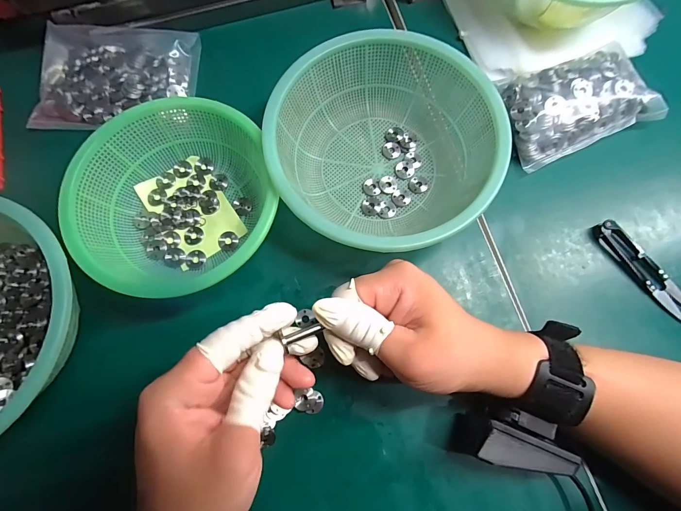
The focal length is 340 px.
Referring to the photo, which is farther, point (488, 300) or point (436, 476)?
point (488, 300)

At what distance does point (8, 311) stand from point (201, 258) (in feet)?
0.512

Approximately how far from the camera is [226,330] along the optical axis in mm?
194

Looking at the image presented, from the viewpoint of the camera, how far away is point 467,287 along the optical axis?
29.6 centimetres

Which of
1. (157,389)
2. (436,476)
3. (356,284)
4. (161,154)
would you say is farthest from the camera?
(161,154)

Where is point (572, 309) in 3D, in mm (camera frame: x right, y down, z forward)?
(201, 47, 298)

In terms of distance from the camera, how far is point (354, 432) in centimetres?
26.7

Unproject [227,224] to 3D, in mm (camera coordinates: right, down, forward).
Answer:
(-101, -28, 307)

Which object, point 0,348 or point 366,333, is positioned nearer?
point 366,333

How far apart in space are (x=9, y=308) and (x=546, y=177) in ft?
1.576

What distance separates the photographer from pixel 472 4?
380 mm

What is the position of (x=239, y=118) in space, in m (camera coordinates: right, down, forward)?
(-0.082, -0.111, 0.278)

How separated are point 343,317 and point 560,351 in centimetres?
14.2

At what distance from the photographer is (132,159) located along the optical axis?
305 mm

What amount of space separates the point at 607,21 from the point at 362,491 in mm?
517

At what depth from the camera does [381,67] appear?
31.7cm

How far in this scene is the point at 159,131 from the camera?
0.303 metres

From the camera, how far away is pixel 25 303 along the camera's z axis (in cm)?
27.9

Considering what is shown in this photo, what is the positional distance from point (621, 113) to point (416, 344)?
0.311 m

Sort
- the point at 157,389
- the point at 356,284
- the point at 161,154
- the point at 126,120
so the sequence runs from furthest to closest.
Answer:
1. the point at 161,154
2. the point at 126,120
3. the point at 356,284
4. the point at 157,389

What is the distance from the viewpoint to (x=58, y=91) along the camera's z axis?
1.102ft

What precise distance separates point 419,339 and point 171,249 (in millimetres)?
226

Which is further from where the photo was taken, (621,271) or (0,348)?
(621,271)
